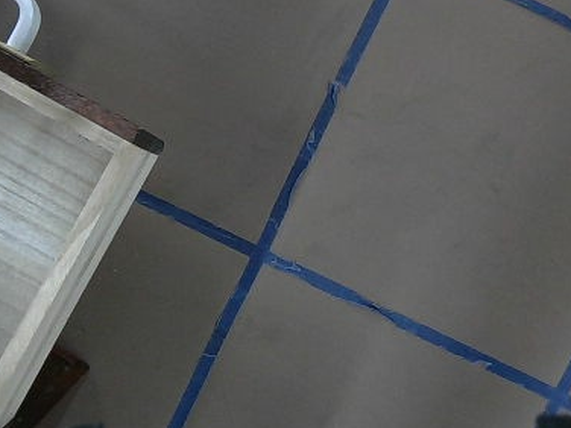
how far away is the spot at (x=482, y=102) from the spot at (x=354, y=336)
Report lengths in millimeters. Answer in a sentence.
It comes to 189 mm.
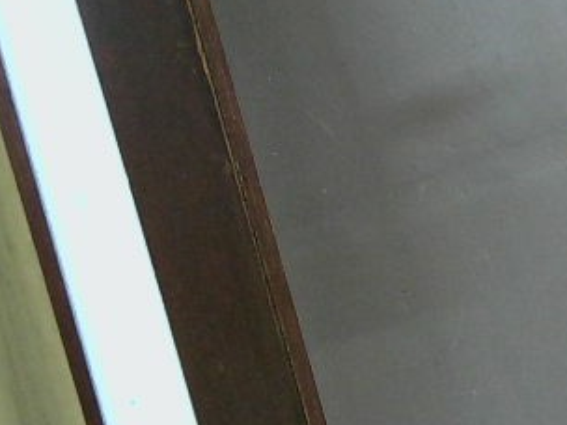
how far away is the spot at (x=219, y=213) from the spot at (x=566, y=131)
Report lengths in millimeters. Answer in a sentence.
It comes to 111 mm.
